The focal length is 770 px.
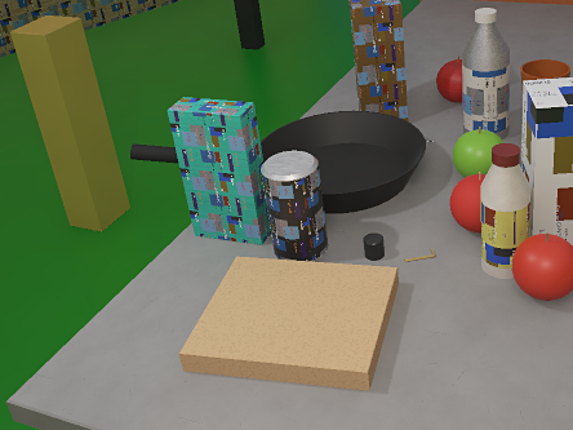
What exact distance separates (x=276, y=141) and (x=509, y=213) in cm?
42.4

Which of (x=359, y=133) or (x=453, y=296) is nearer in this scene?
(x=453, y=296)

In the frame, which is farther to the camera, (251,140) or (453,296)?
(251,140)

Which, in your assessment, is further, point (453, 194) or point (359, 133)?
point (359, 133)

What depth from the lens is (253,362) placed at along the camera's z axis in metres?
0.76

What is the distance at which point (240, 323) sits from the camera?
805 mm

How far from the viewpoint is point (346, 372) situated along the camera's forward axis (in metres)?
0.73

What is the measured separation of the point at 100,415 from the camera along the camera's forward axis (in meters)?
0.76

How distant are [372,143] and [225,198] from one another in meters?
0.29

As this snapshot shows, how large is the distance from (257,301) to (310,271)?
0.07m

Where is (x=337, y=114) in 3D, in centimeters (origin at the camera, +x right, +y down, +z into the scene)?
(7.7, -15.2, 115.1)

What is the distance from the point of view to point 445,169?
3.464ft

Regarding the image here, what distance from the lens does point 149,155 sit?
106.9 cm

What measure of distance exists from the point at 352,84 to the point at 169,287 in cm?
58.8

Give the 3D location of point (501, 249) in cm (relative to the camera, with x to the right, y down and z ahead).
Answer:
(23.3, 3.9, 82.2)

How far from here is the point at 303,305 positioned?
81.5cm

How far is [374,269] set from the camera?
849 millimetres
